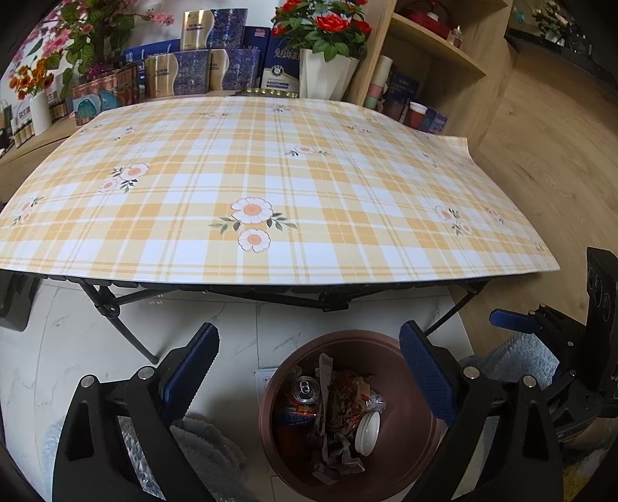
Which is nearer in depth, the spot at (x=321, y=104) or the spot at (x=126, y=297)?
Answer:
the spot at (x=126, y=297)
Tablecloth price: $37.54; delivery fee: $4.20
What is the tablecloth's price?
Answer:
The tablecloth's price is $37.54.
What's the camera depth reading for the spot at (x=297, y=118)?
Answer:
427mm
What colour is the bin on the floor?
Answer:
Reddish brown
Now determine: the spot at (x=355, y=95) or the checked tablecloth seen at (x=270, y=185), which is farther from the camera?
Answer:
the spot at (x=355, y=95)
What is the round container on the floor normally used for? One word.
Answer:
Rubbish
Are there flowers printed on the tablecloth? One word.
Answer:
Yes
